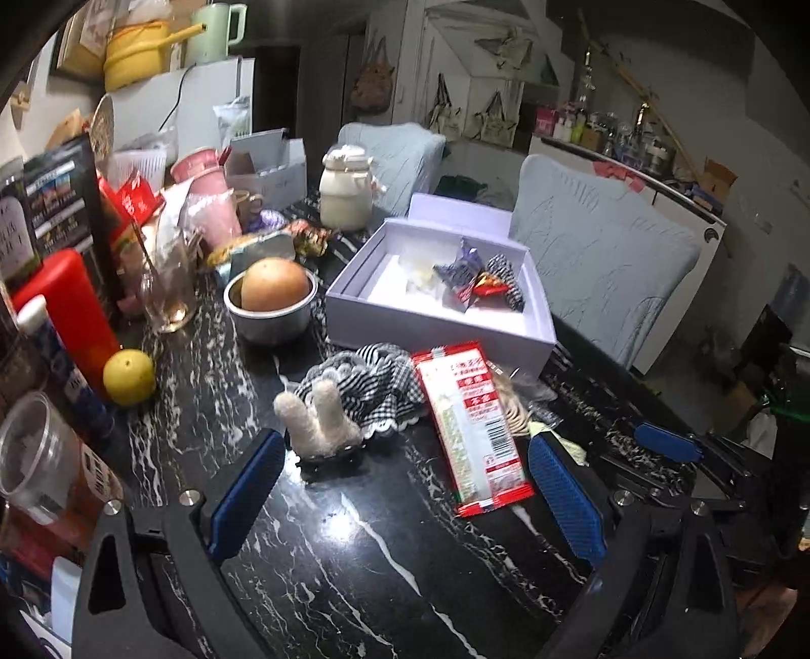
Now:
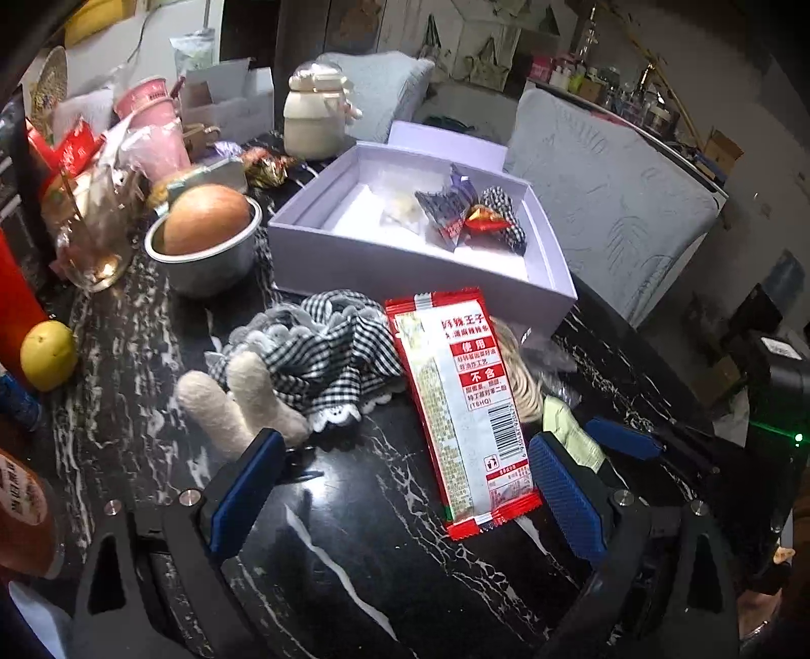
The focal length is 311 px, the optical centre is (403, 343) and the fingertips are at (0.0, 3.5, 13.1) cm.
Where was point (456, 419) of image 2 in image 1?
[462, 429]
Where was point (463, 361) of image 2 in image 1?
[466, 391]
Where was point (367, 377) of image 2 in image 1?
[401, 404]
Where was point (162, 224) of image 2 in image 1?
[235, 284]
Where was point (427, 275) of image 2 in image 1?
[443, 333]
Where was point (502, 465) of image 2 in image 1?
[497, 462]
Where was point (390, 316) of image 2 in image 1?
[415, 363]
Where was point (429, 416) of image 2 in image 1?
[442, 428]
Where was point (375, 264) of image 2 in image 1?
[404, 325]
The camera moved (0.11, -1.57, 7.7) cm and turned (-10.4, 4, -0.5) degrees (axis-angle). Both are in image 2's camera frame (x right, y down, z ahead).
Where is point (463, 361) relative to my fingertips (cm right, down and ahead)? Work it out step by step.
Match in image 1: (466, 391)
Lens distortion: small
With the camera's turn undone = (466, 391) rotated by (10.4, -4, 0.5) degrees = (443, 334)
Shift in y = 334 - 361 = -27 px
Pixels from centre = 334 - 343 = -9 px
Depth = (focal length * move down - pixels from centre * move ahead) / shift = (311 * (-1.57) - (-9) * 7.7) / (-27) = (-488.27 - (-69.3)) / (-27) = -418.97 / (-27) = 15.5 cm
Right of the camera = (x - centre x) * depth / focal length = (463 - 403) * 15.5 / 311 = 3.0 cm
Down from the camera = (y - centre y) * depth / focal length = (361 - 343) * 15.5 / 311 = 0.9 cm
From the fingertips = (right, down, depth) - fingertips = (3.0, 0.9, 15.5) - (0.0, 3.5, 13.1) = (3.0, -2.6, 2.4) cm
Between the fingers? no
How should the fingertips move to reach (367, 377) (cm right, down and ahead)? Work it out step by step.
Match in image 1: (401, 404)
Lens distortion: small
With the camera's turn undone = (401, 404) rotated by (10.4, -4, 0.5) degrees = (379, 347)
Shift in y = 347 - 377 = -30 px
Pixels from centre = 347 - 343 = 4 px
Depth = (focal length * move down - pixels from centre * move ahead) / shift = (311 * (-1.57) - 4 * 7.7) / (-30) = (-488.27 - 30.8) / (-30) = -519.07 / (-30) = 17.3 cm
Right of the camera = (x - centre x) * depth / focal length = (367 - 403) * 17.3 / 311 = -2.0 cm
Down from the camera = (y - centre y) * depth / focal length = (377 - 343) * 17.3 / 311 = 1.9 cm
From the fingertips = (right, down, depth) - fingertips = (-2.0, 1.9, 17.3) - (0.0, 3.5, 13.1) = (-2.0, -1.6, 4.2) cm
Between the fingers? no
